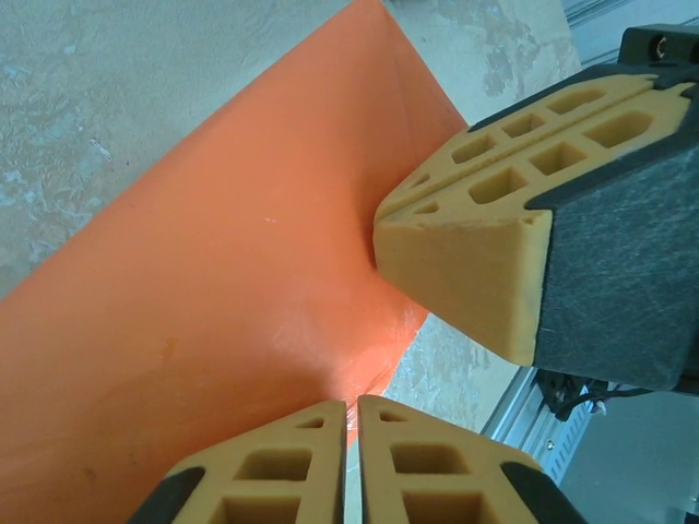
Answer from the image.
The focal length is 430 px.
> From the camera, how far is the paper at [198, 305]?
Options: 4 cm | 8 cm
8 cm
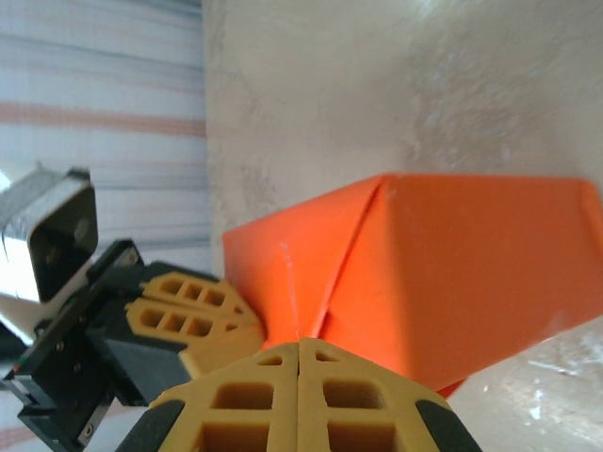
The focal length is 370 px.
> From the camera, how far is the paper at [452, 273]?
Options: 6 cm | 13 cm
13 cm
